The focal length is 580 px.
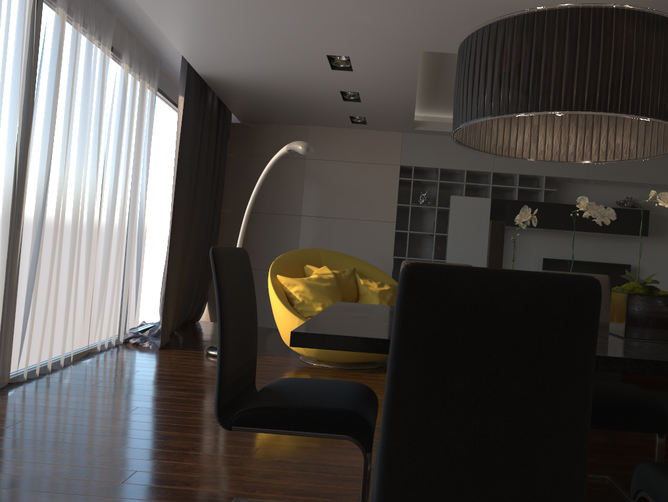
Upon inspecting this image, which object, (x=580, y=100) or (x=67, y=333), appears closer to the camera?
(x=580, y=100)

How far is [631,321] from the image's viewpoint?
1.82 m

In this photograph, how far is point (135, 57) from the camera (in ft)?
17.1

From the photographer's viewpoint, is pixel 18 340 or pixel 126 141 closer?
pixel 18 340

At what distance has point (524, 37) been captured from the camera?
1639 millimetres

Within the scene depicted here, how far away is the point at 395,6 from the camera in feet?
11.5

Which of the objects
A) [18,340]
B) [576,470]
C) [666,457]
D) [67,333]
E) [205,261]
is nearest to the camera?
[576,470]

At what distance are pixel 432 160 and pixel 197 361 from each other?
3.67 metres

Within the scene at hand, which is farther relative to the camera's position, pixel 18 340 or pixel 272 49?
pixel 272 49

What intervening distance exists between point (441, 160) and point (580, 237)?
2.05 metres

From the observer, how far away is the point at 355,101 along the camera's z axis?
5820 mm

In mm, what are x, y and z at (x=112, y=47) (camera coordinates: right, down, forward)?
(-1782, -1651, 4909)

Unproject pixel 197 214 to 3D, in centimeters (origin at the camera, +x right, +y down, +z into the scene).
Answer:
(-142, -38, 627)

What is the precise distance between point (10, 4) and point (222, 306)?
8.49 ft

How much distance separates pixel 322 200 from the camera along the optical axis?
7.10 metres

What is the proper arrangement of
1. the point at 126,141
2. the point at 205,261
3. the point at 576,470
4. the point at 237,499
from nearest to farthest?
1. the point at 576,470
2. the point at 237,499
3. the point at 126,141
4. the point at 205,261

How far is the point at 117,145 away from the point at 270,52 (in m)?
1.49

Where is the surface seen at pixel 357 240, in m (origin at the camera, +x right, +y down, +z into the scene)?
(0.29, -0.12, 7.04)

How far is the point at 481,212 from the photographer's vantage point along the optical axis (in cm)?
687

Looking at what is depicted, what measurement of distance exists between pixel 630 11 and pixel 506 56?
0.36 metres

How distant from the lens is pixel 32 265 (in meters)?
3.83

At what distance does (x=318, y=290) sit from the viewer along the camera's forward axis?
5034mm

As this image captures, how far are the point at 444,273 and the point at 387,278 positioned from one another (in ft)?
16.0
